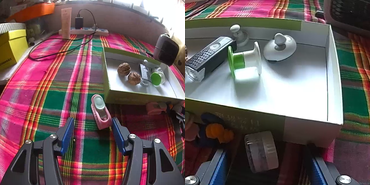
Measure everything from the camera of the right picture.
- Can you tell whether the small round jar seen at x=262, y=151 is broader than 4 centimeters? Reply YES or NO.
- NO.
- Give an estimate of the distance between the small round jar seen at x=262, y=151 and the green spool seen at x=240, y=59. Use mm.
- Just about 95 millimeters.
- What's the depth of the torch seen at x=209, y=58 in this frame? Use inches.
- Its depth is about 6.6 inches.
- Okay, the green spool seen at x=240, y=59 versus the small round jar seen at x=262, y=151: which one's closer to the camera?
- The small round jar.
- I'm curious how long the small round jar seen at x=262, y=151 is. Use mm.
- I'd say 26 millimeters.
